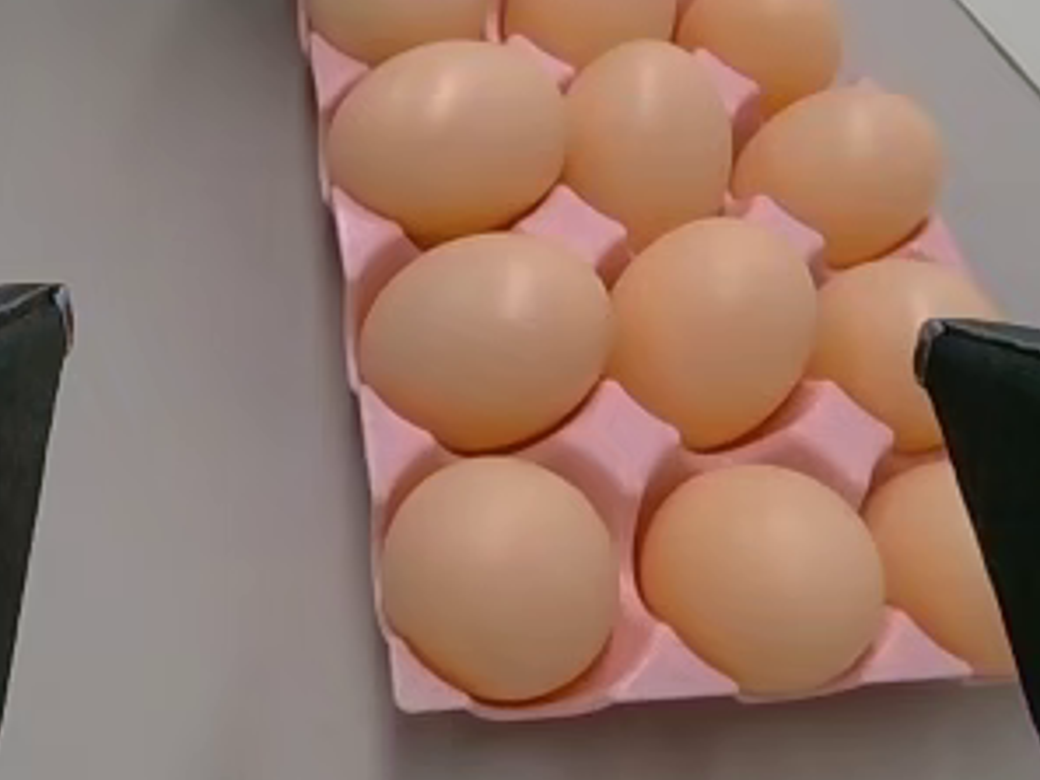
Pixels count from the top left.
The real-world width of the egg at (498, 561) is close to 1.6 in.
